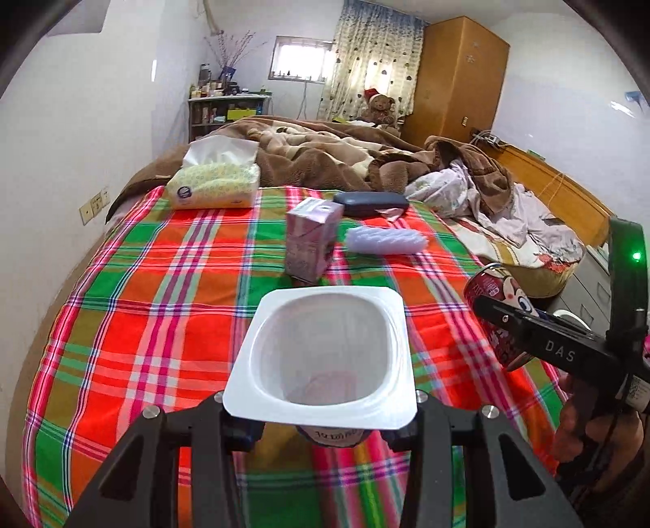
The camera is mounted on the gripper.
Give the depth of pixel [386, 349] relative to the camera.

3.4 in

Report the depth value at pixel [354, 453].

5.3 in

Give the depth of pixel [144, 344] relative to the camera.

6.4 in

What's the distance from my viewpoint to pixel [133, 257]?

9.2 in

